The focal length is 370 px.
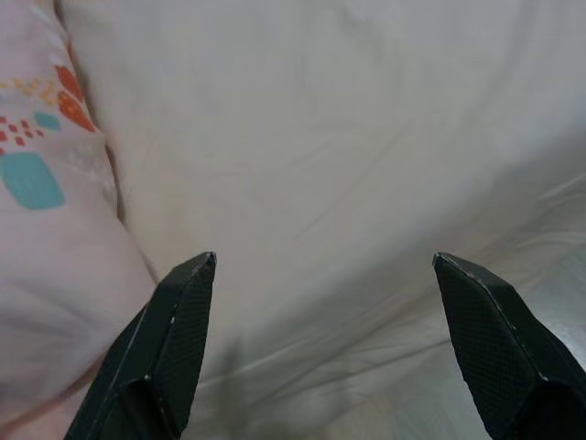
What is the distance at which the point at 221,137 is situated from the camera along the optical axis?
0.948ft

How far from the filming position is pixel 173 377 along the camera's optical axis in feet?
0.25

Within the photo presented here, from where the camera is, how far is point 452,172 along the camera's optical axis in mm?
241

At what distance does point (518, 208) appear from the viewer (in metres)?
0.28

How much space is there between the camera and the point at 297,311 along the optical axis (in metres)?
0.23

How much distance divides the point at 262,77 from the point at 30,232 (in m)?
0.20

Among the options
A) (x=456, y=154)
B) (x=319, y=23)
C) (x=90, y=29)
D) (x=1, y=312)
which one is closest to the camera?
(x=1, y=312)

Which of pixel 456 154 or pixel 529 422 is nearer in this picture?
pixel 529 422

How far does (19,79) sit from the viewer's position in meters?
0.26

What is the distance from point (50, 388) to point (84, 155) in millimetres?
161

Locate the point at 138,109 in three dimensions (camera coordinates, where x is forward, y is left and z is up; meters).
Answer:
(0.328, 0.137, 0.095)

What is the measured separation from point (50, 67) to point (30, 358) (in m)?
0.24

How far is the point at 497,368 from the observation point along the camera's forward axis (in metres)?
0.08

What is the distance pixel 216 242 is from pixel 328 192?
0.08m

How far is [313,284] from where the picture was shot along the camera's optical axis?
230 millimetres

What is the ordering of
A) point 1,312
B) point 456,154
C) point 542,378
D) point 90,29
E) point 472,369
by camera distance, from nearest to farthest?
point 542,378
point 472,369
point 1,312
point 456,154
point 90,29

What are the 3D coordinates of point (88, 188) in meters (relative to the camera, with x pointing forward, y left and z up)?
(0.253, 0.141, 0.019)

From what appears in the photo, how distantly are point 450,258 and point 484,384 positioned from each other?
0.117 ft

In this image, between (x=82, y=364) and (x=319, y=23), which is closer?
(x=82, y=364)

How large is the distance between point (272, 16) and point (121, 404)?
351 mm

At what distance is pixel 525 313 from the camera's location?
0.08 meters

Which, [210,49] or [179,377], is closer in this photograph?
[179,377]

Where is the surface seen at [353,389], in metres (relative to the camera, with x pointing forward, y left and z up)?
(0.348, -0.057, -0.163)
